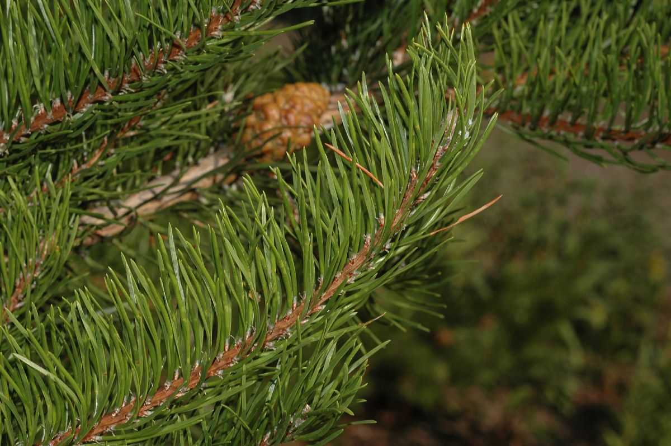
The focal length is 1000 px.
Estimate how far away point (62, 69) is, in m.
0.331
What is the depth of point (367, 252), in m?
0.309
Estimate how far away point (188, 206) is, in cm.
41.8
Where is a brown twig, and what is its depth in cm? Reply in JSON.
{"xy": [179, 186], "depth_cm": 42.2}
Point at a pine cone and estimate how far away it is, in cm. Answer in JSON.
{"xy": [285, 119], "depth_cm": 41.4}
